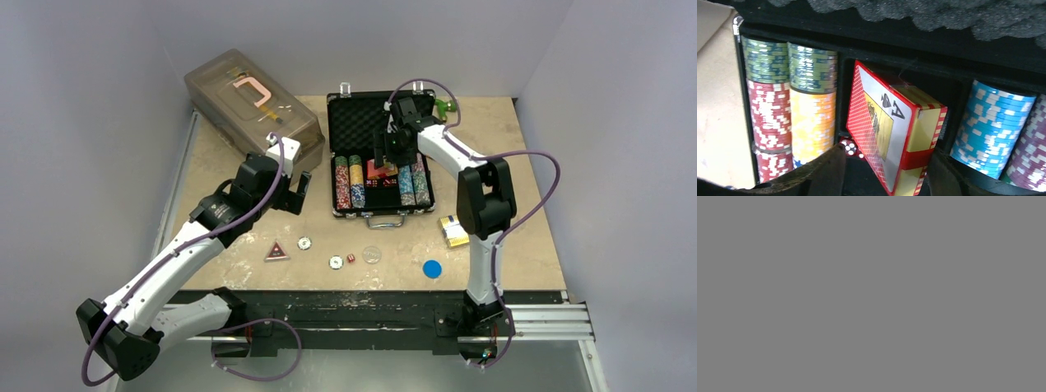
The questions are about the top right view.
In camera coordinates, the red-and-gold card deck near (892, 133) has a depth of 12.4 centimeters.
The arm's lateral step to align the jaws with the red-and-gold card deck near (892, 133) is 0.5 centimeters to the right.
